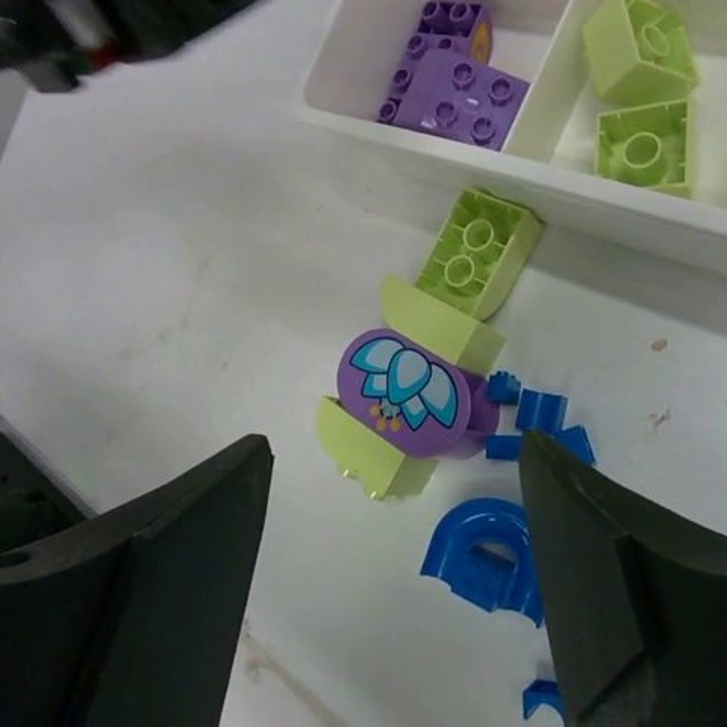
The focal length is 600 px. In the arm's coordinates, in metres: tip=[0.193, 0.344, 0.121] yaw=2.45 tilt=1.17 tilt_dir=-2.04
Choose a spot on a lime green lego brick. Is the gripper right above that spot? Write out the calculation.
Lime green lego brick: at (635, 38)
Spot straight below the gripper: (525, 470)
Error right in the picture ~ 0.063 m
Error up in the picture ~ 0.144 m
Picture right, in the arm's axes = (cos(yaw), sin(yaw)) = (cos(2.45), sin(2.45)) = (-0.770, 0.638)
Picture up, in the arm's axes = (-sin(yaw), cos(yaw)) = (-0.638, -0.770)
Move = error right * picture right + error up * picture up = 0.063 * (-0.770, 0.638) + 0.144 * (-0.638, -0.770) = (-0.140, -0.071) m
Goal = tip + move = (0.193, 0.344) + (-0.140, -0.071) = (0.053, 0.273) m
Distance to move = sqrt((-0.140)**2 + (-0.071)**2) = 0.157 m
Lined up (within 0.02 m)? 0.157 >= 0.02, so no
